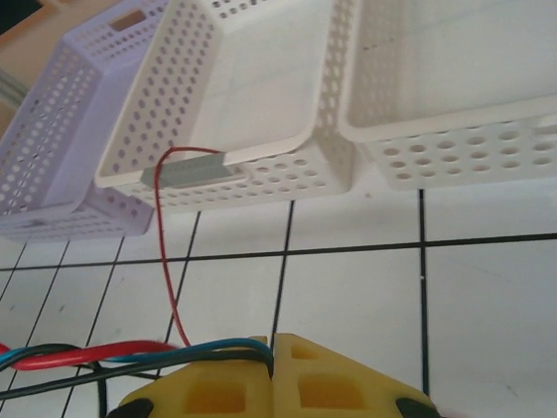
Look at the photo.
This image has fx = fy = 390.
(1) distance from camera to the grey label at x=187, y=172?
Solution: 271 millimetres
(2) whats closer to the camera pixel x=65, y=113 or pixel x=101, y=236
Solution: pixel x=101, y=236
(3) What's the camera depth reading for pixel x=397, y=258?
Solution: 256 millimetres
(4) Can you tell how far pixel x=88, y=80 is from the camera?
Solution: 614 millimetres
(5) Distance of pixel x=30, y=186 from the lens?
Solution: 520 millimetres
(6) What's the distance from my viewpoint to pixel x=510, y=238?
Solution: 230 millimetres
(7) Tell me how far into the scene pixel x=198, y=80 sits, measured from the camera.
Solution: 451 millimetres
(8) What's the length of the vector from pixel x=65, y=113 to the grey label at x=187, y=172?
Solution: 415 millimetres
